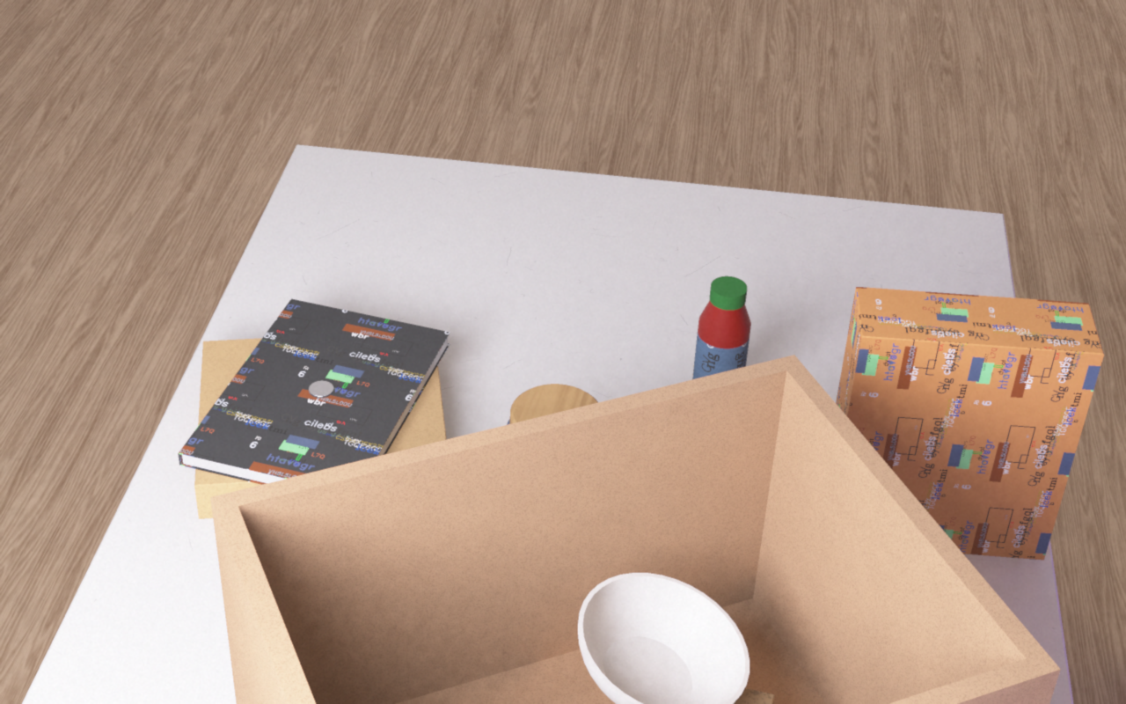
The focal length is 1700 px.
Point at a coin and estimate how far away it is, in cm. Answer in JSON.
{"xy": [321, 389], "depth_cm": 136.9}
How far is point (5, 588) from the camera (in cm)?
211.1
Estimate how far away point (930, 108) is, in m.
3.15
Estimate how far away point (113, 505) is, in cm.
223.5
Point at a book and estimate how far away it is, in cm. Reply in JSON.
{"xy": [303, 426], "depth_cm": 133.6}
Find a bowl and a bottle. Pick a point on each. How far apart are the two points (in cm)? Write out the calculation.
Bowl: at (661, 642), depth ≈ 113.5 cm
Bottle: at (723, 329), depth ≈ 139.2 cm
Gap in the image plane ≈ 22.2 cm
Depth gap = 139.2 − 113.5 = 25.7 cm
Straight-line distance = √(gap in the image plane² + depth gap²) = √(22.2² + 25.7²) = 34.0 cm
